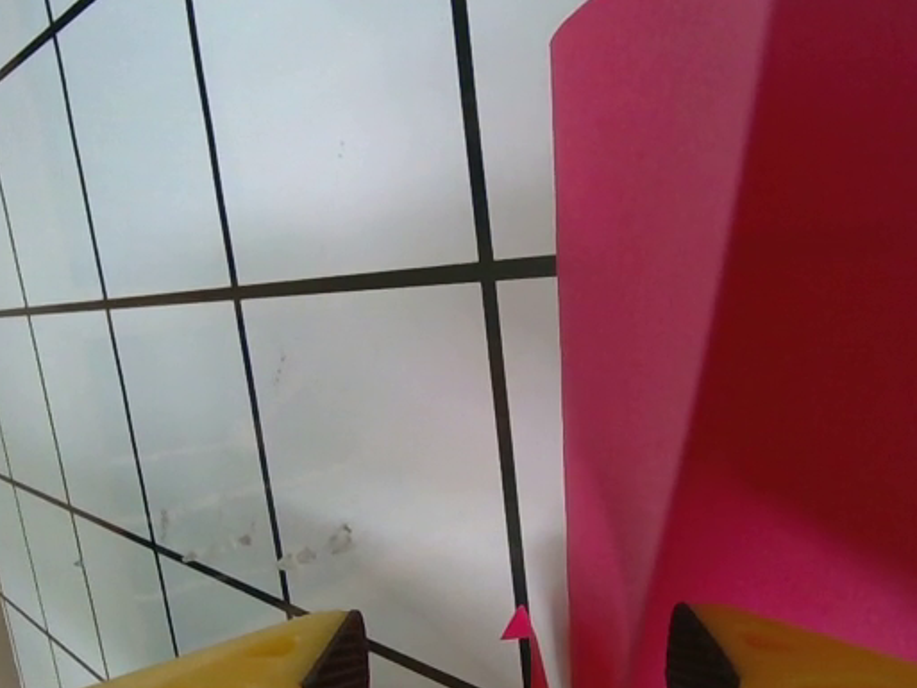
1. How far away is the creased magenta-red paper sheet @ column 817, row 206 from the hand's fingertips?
7.3cm
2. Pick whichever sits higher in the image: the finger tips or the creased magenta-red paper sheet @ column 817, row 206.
the creased magenta-red paper sheet @ column 817, row 206
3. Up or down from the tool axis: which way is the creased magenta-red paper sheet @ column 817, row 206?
up
